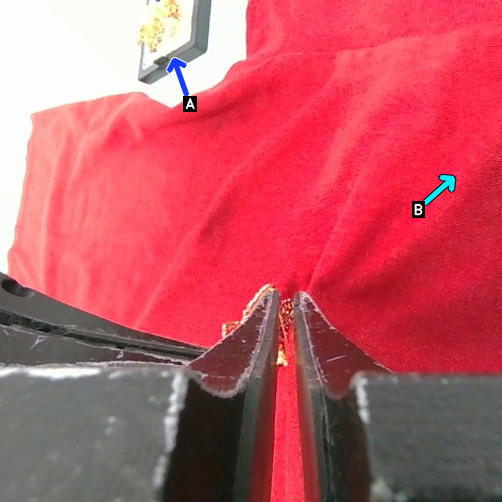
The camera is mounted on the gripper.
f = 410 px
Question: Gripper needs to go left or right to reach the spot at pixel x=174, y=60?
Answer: left

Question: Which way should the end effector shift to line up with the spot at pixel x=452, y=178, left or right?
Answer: right

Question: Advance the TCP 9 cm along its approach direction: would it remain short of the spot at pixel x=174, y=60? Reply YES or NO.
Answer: YES

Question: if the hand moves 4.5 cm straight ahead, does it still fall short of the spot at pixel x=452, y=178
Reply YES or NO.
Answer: NO

